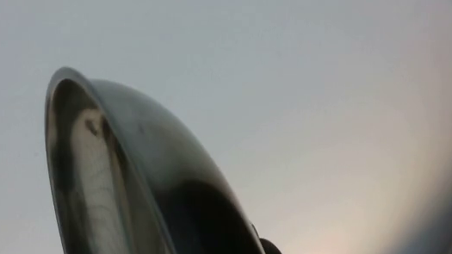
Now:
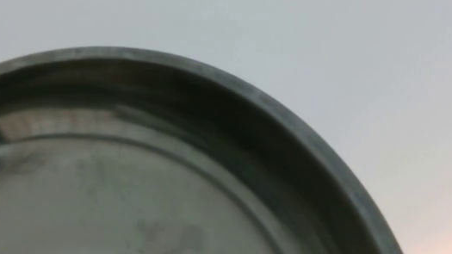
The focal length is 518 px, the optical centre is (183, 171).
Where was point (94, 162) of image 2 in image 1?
out of view
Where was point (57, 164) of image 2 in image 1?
out of view
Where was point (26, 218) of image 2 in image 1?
out of view
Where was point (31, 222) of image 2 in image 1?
out of view
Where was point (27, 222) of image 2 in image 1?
out of view
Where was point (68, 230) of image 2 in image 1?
out of view
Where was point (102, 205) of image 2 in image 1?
out of view
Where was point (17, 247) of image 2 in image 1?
out of view
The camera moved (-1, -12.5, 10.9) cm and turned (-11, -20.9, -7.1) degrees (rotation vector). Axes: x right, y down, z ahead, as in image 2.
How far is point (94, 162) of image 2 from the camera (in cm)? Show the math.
Match in image 1: out of view, so can't triangulate
Estimated depth ≈ 20.6 cm
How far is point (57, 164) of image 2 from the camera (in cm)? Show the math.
Match in image 1: out of view, so can't triangulate
Estimated depth ≈ 20.8 cm
